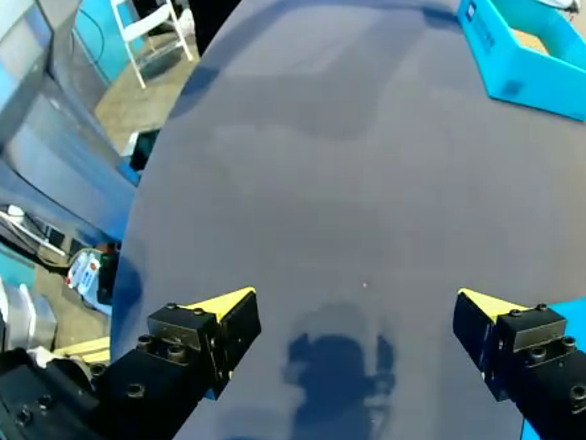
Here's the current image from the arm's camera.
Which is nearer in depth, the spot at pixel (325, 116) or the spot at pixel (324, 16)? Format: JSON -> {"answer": "spot at pixel (325, 116)"}
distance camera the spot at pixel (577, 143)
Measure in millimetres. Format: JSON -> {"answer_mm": 336}
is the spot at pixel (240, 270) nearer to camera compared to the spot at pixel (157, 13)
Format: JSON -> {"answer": true}
